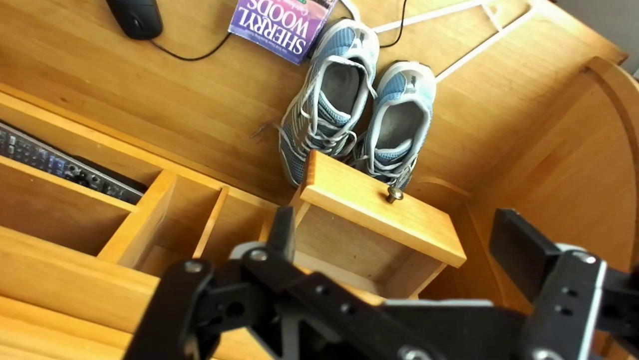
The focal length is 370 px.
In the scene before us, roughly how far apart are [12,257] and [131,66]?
0.38 metres

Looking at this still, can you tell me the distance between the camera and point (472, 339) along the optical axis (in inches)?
3.32

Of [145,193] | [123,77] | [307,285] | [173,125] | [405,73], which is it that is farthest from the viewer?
[173,125]

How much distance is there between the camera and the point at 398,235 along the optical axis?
406mm

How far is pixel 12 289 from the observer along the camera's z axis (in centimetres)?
25.6

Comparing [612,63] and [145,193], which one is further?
[612,63]

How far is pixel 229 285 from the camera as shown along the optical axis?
0.363 ft

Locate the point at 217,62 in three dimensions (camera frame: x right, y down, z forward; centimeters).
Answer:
(-15.4, -17.5, 53.8)

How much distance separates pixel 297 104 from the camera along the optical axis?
51.3 centimetres

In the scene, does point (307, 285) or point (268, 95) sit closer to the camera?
point (307, 285)

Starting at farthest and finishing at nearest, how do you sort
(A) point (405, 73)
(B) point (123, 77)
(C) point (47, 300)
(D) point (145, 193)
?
(B) point (123, 77) → (A) point (405, 73) → (D) point (145, 193) → (C) point (47, 300)

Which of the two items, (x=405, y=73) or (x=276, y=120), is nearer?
(x=405, y=73)

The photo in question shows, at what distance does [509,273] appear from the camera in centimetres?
14.4

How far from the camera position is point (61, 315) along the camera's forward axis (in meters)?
0.26

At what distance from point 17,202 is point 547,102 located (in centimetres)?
69.1

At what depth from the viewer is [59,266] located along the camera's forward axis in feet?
0.84

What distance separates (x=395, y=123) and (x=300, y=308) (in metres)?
0.44

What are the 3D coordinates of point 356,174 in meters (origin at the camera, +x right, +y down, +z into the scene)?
(0.041, -0.008, 0.443)

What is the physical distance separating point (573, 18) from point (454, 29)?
0.502ft

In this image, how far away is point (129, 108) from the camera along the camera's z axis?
590 mm

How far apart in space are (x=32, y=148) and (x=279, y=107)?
1.039 ft

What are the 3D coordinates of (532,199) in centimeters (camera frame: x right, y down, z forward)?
(29.5, 2.5, 51.4)

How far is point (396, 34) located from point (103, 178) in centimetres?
42.0
